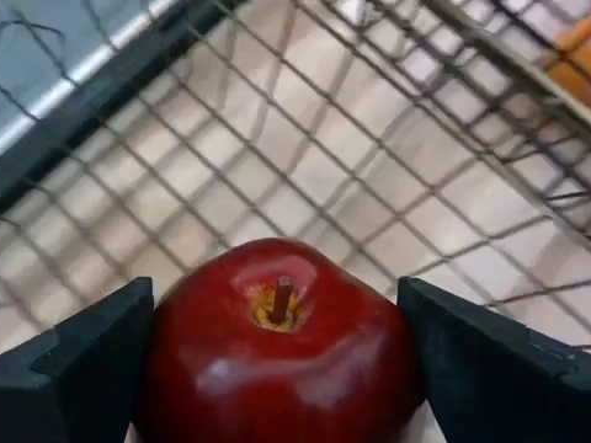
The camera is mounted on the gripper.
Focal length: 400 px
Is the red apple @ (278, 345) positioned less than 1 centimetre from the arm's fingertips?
No

